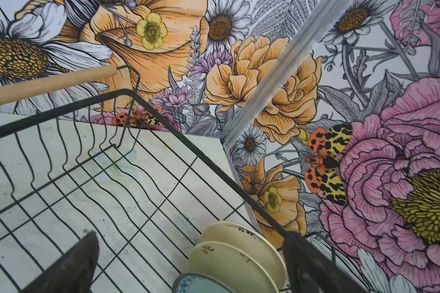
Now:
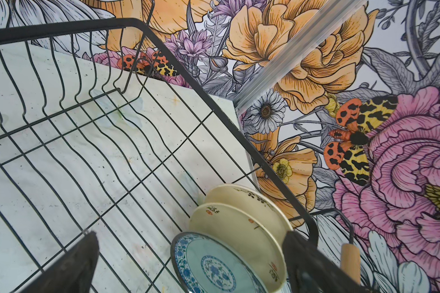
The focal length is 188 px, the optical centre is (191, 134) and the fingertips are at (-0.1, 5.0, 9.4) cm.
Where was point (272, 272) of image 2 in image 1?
out of view
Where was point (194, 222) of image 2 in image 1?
[192, 263]
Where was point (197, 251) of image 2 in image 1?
[197, 291]
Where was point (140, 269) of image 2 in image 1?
out of view
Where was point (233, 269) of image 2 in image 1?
out of view
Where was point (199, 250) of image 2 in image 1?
[200, 290]
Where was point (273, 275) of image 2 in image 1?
out of view
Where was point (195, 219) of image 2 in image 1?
[193, 260]
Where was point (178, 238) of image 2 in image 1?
[178, 281]
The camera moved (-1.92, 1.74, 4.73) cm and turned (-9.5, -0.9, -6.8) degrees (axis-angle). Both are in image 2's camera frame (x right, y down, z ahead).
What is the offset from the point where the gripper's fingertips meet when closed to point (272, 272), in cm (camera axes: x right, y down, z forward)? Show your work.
In image 1: out of view, so can't triangulate
Estimated depth ≈ 24.5 cm
Right of the camera ≈ 10.6 cm
Down from the camera ≈ 16.7 cm
Offset = (right, down, depth) - fingertips = (10.6, 16.7, 24.5) - (-0.1, 5.0, 9.4) = (10.7, 11.7, 15.1) cm
Is that point where the fingertips would close? no
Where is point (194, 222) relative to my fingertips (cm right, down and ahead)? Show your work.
In image 1: (192, 263)
Lens distortion: small, but non-square pixels can throw off triangulation
Estimated depth ≈ 30.4 cm
Right of the camera ≈ 0.5 cm
Down from the camera ≈ 13.2 cm
Offset = (right, down, depth) - fingertips = (0.5, 13.2, 30.4) - (-0.1, 5.0, 9.4) = (0.6, 8.2, 21.0) cm
Is that point where the fingertips would close? no
